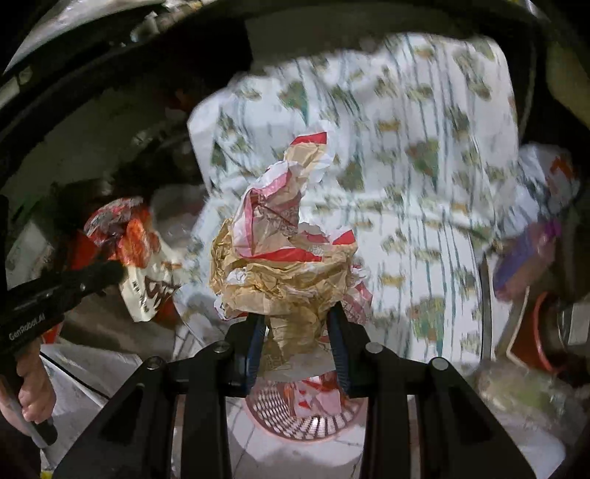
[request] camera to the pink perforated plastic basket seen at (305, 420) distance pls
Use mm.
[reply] It's about 396 millimeters away.
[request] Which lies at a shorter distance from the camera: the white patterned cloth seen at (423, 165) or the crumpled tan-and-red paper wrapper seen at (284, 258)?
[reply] The crumpled tan-and-red paper wrapper, it seems.
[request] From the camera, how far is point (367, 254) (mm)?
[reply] 374 millimeters.
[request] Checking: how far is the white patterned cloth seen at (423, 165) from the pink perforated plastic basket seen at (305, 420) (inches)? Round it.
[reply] Around 23 inches, point to point.
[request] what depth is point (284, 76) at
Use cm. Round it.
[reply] 40 centimeters or so.
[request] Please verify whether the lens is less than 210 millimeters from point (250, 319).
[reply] yep
